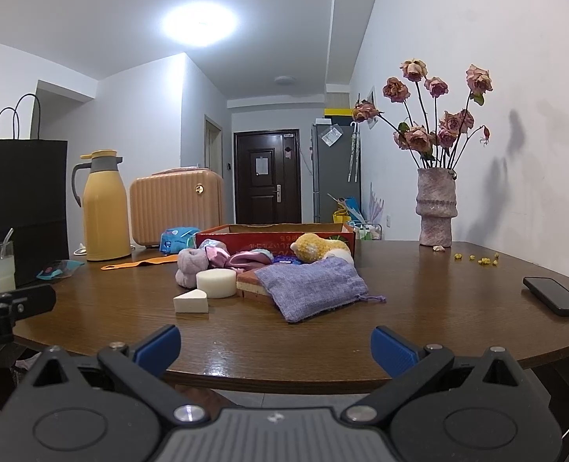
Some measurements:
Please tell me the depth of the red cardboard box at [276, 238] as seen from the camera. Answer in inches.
~22.8 in.
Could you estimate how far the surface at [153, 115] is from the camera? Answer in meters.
~2.930 m.
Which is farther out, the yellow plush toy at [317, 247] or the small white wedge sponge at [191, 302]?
The yellow plush toy.
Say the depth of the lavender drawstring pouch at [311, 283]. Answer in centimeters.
~35.0 cm.
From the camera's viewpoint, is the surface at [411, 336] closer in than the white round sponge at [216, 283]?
Yes.
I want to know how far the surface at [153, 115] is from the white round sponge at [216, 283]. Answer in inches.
~126.9 in.
